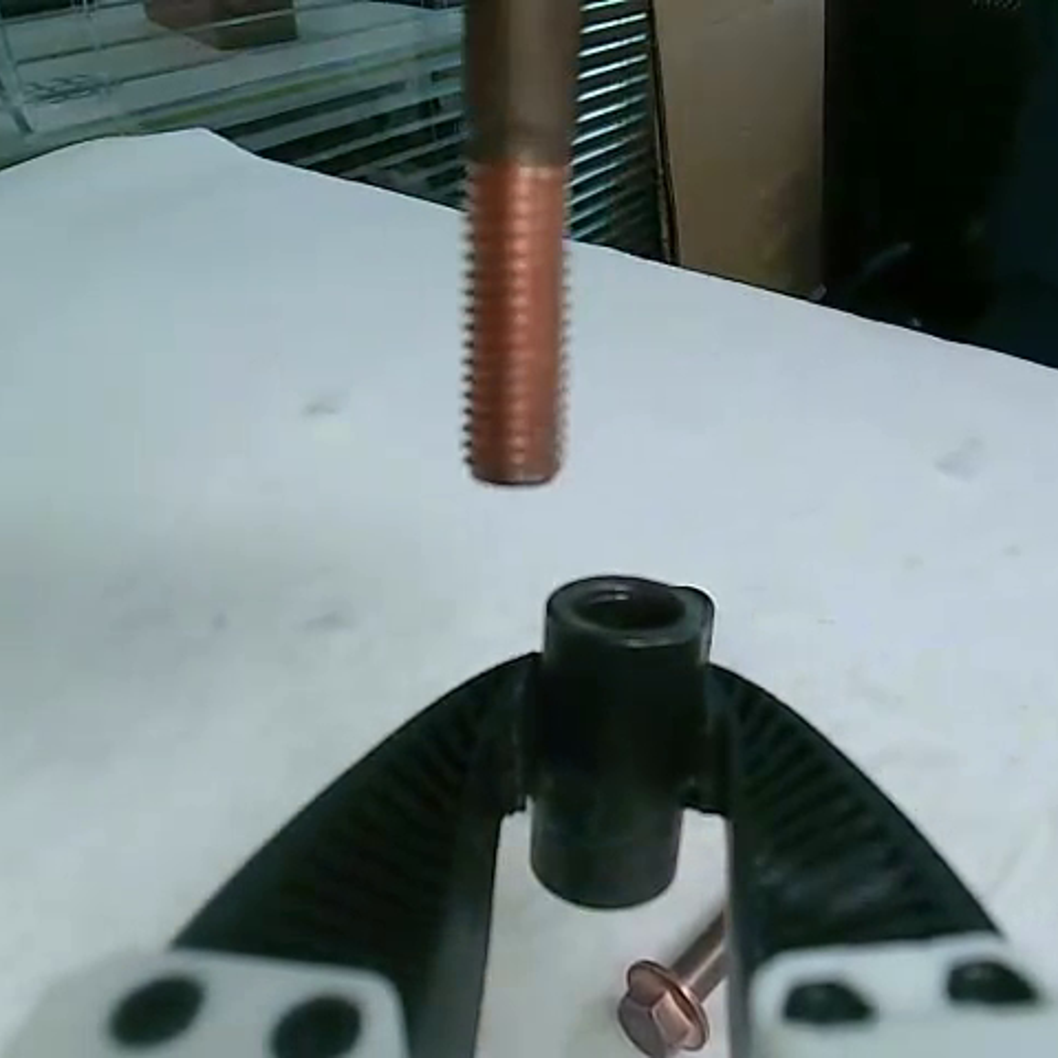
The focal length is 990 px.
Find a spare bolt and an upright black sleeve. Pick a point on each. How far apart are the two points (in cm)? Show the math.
Spare bolt: pixel (668, 1001), depth ~ 19.9 cm
Upright black sleeve: pixel (618, 739), depth ~ 11.8 cm
Offset across the image ~ 6.9 cm
Depth offset = 19.9 - 11.8 = 8.1 cm
Straight-line distance = sqrt(offset across the image**2 + depth offset**2) = sqrt(6.9**2 + 8.1**2) = 10.6 cm
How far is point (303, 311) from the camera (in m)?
0.478
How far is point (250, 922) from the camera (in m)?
0.084
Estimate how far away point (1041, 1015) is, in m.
0.075
